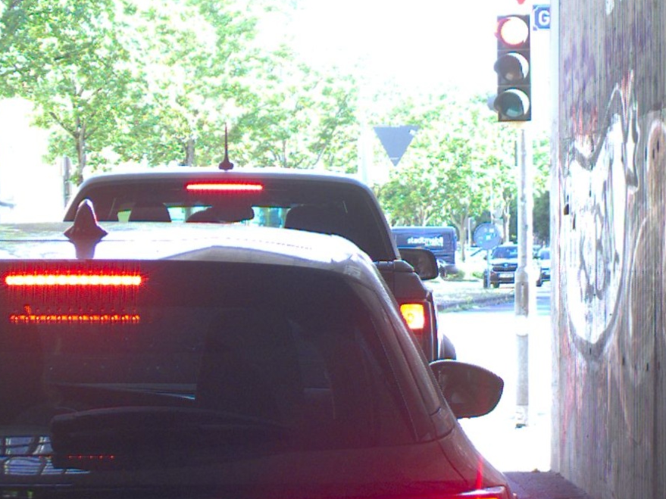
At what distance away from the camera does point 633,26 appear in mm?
13465

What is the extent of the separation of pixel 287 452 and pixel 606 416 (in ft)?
32.6

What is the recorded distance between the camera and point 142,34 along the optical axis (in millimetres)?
58038

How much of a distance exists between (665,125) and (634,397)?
1.68 metres

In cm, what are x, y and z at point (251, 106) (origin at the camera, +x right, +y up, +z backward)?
(-245, 427, -7814)

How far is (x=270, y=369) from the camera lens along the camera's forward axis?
464 cm

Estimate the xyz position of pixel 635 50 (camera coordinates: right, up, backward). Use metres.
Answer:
(1.55, 1.01, -13.32)

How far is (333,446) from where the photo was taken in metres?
4.49

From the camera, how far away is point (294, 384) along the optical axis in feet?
14.9

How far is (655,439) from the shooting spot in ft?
41.0

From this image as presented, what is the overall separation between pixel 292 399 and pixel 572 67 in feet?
37.1

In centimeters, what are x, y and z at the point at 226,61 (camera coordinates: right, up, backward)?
(-285, 500, -6952)

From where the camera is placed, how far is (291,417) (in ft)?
14.8

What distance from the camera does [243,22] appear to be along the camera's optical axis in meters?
77.6

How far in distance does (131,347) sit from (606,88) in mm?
9863

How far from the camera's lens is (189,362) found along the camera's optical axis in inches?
189
